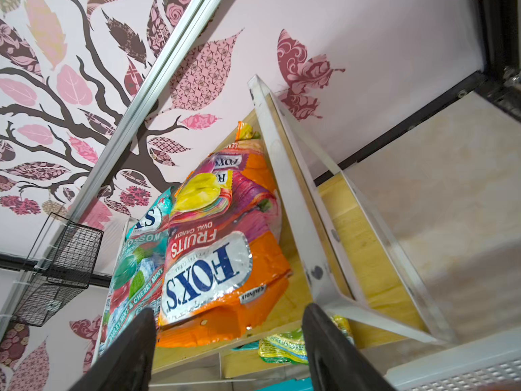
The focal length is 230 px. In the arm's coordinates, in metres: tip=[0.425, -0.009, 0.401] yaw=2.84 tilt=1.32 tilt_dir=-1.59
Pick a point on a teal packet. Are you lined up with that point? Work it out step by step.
Teal packet: at (138, 269)
Going straight down, the gripper lands at: (421, 367)
Error right in the picture ≈ -0.155 m
Error up in the picture ≈ 0.074 m
Picture right, in the arm's axes = (cos(yaw), sin(yaw)) = (cos(2.84), sin(2.84)) = (-0.955, 0.297)
Picture up, in the arm's axes = (-sin(yaw), cos(yaw)) = (-0.297, -0.955)
Move = error right × picture right + error up × picture up = -0.155 × (-0.955, 0.297) + 0.074 × (-0.297, -0.955) = (0.126, -0.117) m
New position = tip + move = (0.425, -0.009) + (0.126, -0.117) = (0.551, -0.126) m
Length of the move = √(0.126² + (-0.117)²) = 0.172 m
Lined up (within 0.02 m)? 0.172 ≥ 0.02, so no
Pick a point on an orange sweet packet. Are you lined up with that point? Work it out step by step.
Orange sweet packet: at (222, 247)
Going straight down, the gripper lands at: (421, 367)
Error right in the picture ≈ -0.022 m
Error up in the picture ≈ 0.044 m
Picture right, in the arm's axes = (cos(yaw), sin(yaw)) = (cos(2.84), sin(2.84)) = (-0.955, 0.297)
Picture up, in the arm's axes = (-sin(yaw), cos(yaw)) = (-0.297, -0.955)
Move = error right × picture right + error up × picture up = -0.022 × (-0.955, 0.297) + 0.044 × (-0.297, -0.955) = (0.008, -0.049) m
New position = tip + move = (0.425, -0.009) + (0.008, -0.049) = (0.433, -0.058) m
Length of the move = √(0.008² + (-0.049)²) = 0.050 m
Lined up (within 0.02 m)? 0.050 ≥ 0.02, so no
